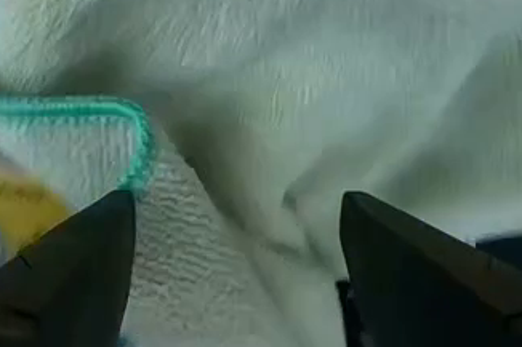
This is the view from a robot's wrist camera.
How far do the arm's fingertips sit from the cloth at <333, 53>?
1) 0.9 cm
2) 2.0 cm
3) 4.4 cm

3

